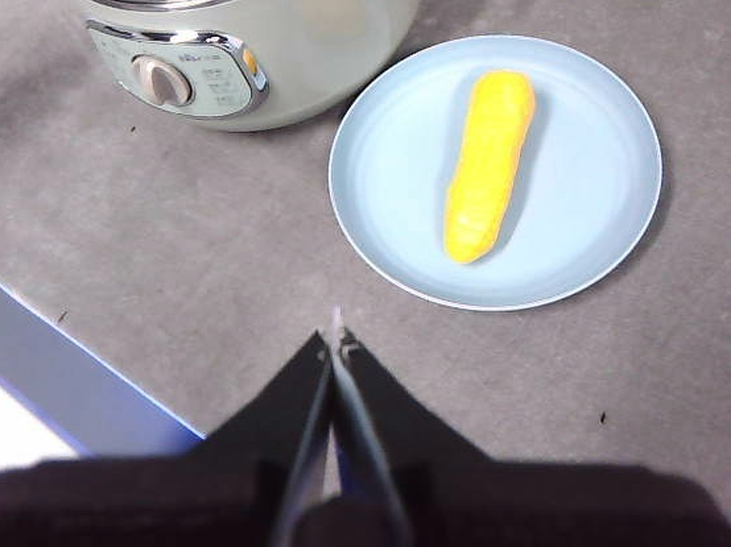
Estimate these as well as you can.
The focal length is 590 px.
Guess how far the plate at pixel (x=601, y=166) is from the lens. In metres, please.
about 0.372 m
Camera distance of the corn at pixel (x=491, y=160)? In metres, please.
about 0.357 m
Would you mind estimating how wide the corn at pixel (x=491, y=160) is? In metres, please.
about 0.035 m
For the log: distance between the steamer at pixel (x=232, y=13) and the corn at pixel (x=491, y=160)? In metres, please.
about 0.172 m
